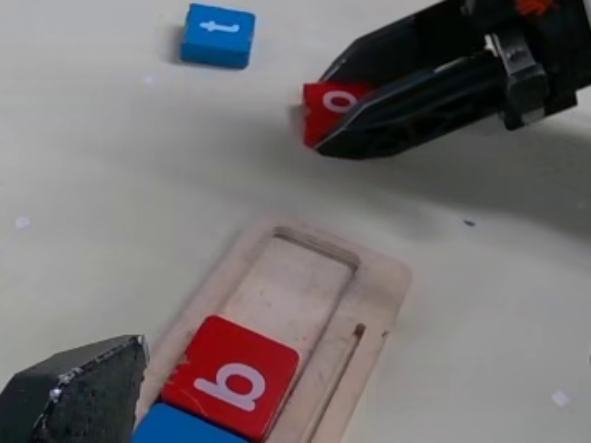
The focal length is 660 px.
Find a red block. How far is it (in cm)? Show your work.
Location: (232, 380)
Edge pixels: (184, 354), (282, 401)
Span in the image = √((282 - 184)² + (401 - 354)²) = 109 px
Physical span ≈ 3.1 cm
Depth = focal length · physical span / span in the image = 660 · 3.1 / 109 = 18.8 cm
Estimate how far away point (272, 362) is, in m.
0.192
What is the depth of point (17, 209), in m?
0.214
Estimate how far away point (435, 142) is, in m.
0.265
